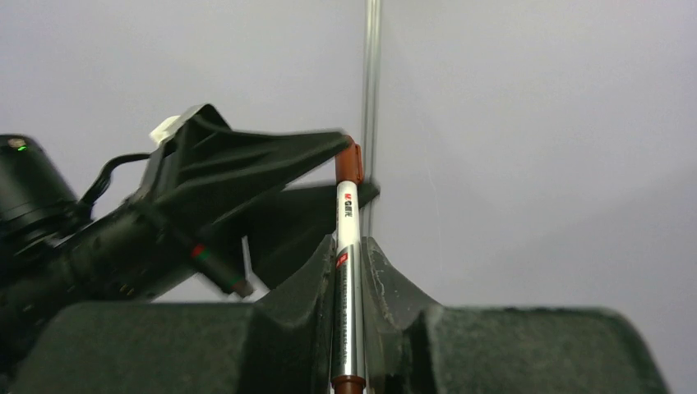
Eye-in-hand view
Compute the depth of point (330, 104) in camera coordinates. Give it in millimetres. Roughly is fine.
Answer:
roughly 929 mm
Who is nearer to the camera, point (237, 35) or point (671, 338)?
Answer:
point (671, 338)
Find the distance between point (205, 222) and the camera. Give it in millimetres. Roughly is fine.
Answer:
roughly 164 mm
For this image, determine the depth of point (475, 261). Give it in millimetres. Roughly is fine.
Answer:
roughly 798 mm
Report the depth value at point (500, 217). Give it in millimetres. Roughly is fine.
Answer:
roughly 751 mm
What distance is point (536, 256) from the camera at? Give it in millimetres. Roughly is fine.
Answer:
roughly 709 mm
how far between point (237, 35) and point (536, 256)
Give it in millimetres. Roughly is fine.
Answer:
roughly 767 mm
